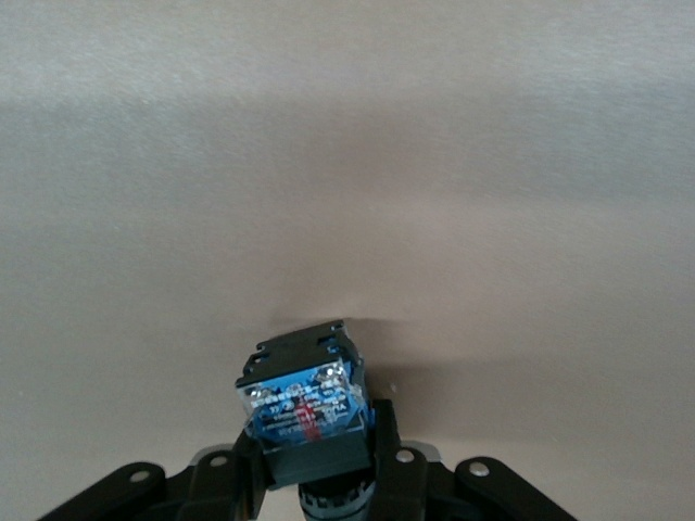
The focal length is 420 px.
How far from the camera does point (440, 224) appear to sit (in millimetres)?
130

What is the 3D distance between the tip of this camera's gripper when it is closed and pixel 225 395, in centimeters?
4.0

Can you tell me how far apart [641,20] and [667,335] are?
96 mm

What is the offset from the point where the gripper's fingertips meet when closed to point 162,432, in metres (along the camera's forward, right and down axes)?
(0.001, -0.064, 0.004)

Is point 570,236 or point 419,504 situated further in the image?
point 570,236

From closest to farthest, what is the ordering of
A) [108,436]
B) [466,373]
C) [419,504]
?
[419,504]
[466,373]
[108,436]

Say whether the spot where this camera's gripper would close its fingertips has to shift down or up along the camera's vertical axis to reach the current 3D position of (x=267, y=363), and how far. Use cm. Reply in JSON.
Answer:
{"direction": "up", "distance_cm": 3.2}

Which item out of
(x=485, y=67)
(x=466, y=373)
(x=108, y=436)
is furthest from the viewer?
(x=108, y=436)

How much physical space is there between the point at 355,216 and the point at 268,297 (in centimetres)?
4.1

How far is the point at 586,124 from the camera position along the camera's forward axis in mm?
117

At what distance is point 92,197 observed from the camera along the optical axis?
13.4cm

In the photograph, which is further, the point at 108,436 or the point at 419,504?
the point at 108,436

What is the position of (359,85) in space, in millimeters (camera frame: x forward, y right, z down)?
(118, 3, -51)

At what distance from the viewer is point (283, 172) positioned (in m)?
0.128

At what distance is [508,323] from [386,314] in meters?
0.041

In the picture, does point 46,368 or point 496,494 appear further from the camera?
point 46,368

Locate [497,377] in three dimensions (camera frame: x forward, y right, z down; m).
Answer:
(0.146, 0.051, 0.039)

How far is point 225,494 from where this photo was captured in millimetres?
94

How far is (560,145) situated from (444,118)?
34 mm

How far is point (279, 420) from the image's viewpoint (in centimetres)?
12.3

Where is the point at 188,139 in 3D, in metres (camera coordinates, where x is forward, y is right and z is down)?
(0.126, -0.049, -0.038)

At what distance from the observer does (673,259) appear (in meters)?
0.128

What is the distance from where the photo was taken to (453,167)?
0.124 meters

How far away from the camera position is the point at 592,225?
12.6 cm

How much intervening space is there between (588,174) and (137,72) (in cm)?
13.4

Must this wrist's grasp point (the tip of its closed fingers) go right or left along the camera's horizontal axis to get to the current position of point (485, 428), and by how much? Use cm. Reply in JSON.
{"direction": "right", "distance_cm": 6.0}

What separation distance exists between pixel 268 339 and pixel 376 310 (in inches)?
1.54
